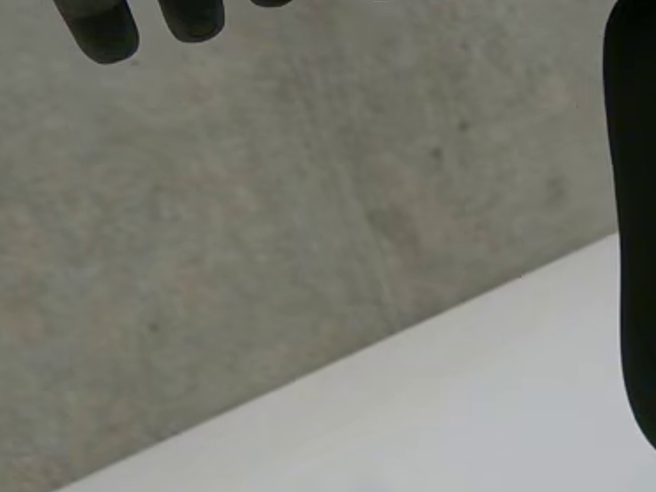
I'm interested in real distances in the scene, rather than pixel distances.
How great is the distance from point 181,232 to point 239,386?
15.2 centimetres

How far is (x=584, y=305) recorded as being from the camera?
0.585 m

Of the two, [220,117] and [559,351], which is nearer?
[559,351]

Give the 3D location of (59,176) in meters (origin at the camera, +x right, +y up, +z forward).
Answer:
(-0.224, 0.059, 0.612)

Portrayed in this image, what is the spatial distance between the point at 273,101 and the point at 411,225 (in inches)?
6.95

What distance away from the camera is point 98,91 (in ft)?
2.011

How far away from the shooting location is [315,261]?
666 millimetres

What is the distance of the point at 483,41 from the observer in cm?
68.4

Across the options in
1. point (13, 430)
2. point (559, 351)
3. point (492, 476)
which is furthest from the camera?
point (13, 430)

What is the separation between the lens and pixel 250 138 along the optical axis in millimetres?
643

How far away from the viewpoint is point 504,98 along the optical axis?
69.5 centimetres

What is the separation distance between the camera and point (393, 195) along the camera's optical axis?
677mm

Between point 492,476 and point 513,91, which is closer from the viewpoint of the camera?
point 492,476

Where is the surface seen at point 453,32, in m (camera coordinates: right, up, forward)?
(0.124, 0.210, 0.677)

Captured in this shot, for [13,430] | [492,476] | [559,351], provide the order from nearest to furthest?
[492,476] → [559,351] → [13,430]

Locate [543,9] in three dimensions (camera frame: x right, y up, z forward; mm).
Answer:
(222, 244, 695)

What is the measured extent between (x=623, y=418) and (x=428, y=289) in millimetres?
309

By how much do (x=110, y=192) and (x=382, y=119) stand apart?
10.02 inches

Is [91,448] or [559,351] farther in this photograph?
[91,448]

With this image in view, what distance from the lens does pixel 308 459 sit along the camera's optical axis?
511mm

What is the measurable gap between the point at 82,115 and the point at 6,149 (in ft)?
0.214

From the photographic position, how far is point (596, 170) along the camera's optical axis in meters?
0.725

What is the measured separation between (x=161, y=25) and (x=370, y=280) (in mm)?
295
